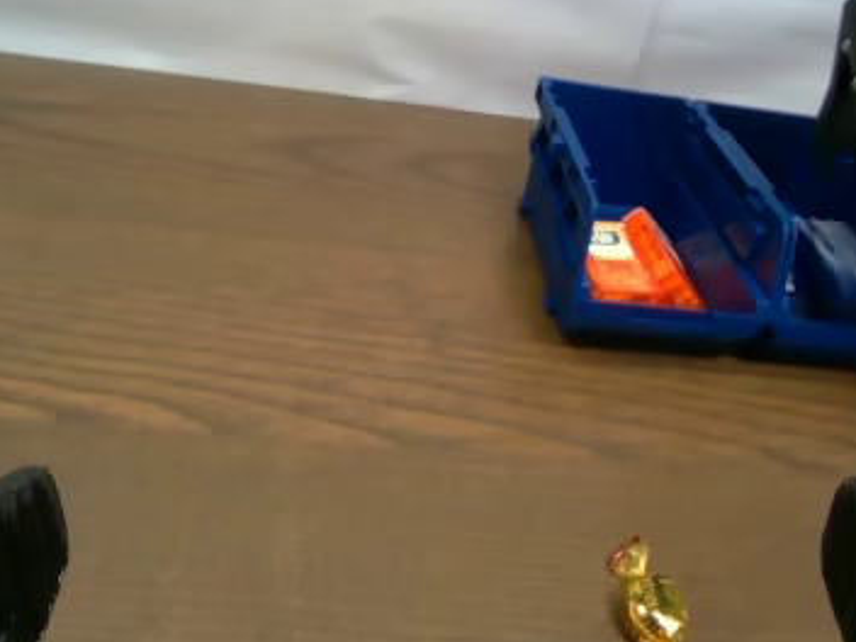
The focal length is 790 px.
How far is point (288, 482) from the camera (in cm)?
30.0
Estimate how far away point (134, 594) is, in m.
0.25
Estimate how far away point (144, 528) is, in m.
0.27
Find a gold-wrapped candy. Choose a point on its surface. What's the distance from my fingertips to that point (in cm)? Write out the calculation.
Where the fingertips would meet: pixel (429, 525), depth ≈ 9.6 cm
Gold-wrapped candy: pixel (652, 611), depth ≈ 26.7 cm
Forward = object depth − fingertip depth = 26.7 − 9.6 = 17.1 cm
Right of the fingertips ≈ 7.6 cm
Down from the fingertips ≈ 9.3 cm
Distance = √(forward² + right² + down²) = √(17.1² + 7.6² + 9.3²) = 20.9 cm
